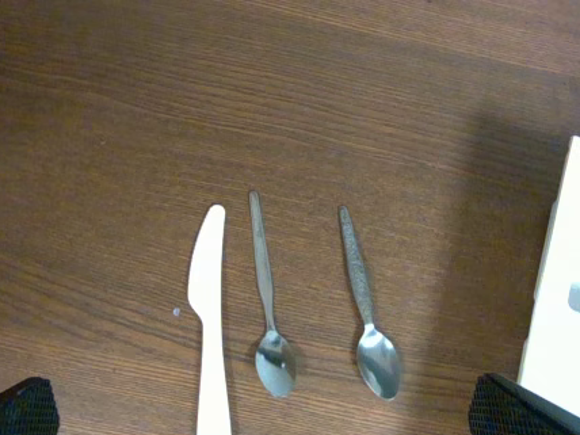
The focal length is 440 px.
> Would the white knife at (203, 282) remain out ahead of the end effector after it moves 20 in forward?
nope
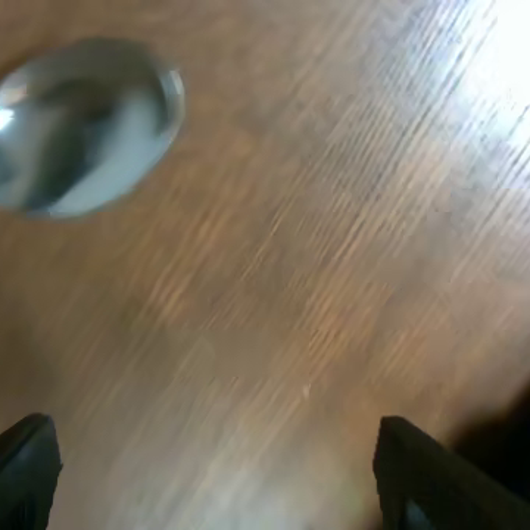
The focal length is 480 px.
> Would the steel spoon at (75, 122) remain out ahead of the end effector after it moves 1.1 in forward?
yep
